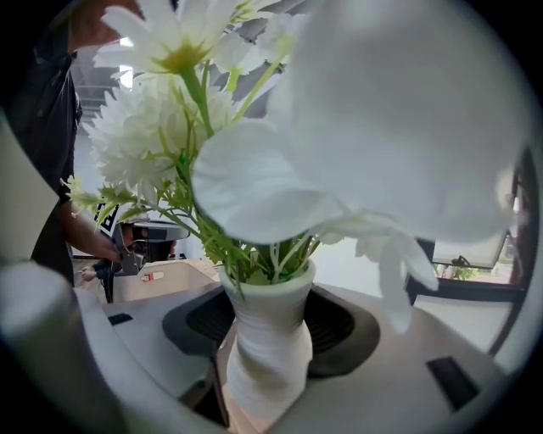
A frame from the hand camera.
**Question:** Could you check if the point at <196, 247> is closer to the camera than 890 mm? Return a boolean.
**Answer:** false

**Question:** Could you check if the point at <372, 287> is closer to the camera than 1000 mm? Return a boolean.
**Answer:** true

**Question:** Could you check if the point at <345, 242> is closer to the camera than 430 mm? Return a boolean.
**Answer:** false

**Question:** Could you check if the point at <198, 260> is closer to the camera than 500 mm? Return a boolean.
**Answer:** false

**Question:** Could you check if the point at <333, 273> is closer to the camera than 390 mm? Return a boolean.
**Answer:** false

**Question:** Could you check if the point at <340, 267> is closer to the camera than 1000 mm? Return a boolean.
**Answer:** true

